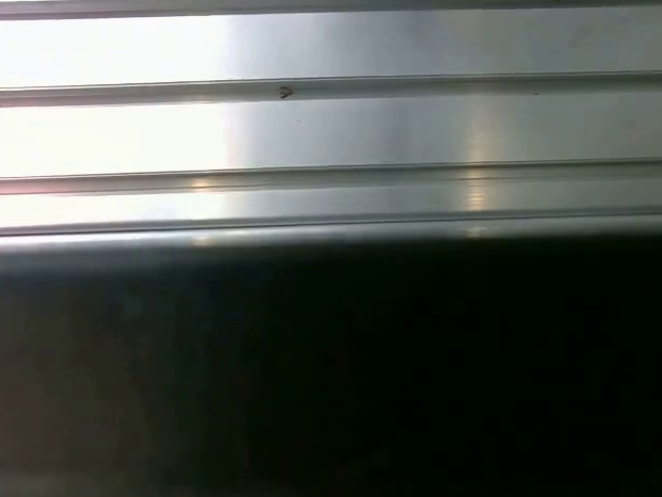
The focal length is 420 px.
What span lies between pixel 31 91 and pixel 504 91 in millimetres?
212

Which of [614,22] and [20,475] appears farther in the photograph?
[614,22]

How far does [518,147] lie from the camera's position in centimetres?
18.8

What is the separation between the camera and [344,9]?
0.624 feet

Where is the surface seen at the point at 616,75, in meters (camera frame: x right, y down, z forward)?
(0.128, -0.078, 0.190)

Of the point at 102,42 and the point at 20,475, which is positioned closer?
the point at 20,475

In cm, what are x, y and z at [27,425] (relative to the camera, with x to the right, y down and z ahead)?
(-11.7, 6.8, 16.0)

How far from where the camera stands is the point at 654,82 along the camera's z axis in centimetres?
19.0

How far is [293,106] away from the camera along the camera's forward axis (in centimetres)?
18.8

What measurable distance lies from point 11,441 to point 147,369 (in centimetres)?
6.0

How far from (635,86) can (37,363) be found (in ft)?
0.911

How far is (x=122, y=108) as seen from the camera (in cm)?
18.7

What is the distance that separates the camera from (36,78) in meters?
0.185

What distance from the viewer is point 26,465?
0.524 ft

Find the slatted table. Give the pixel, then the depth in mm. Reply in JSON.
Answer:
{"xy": [329, 130], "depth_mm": 187}

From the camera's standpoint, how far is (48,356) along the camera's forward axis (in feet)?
0.525
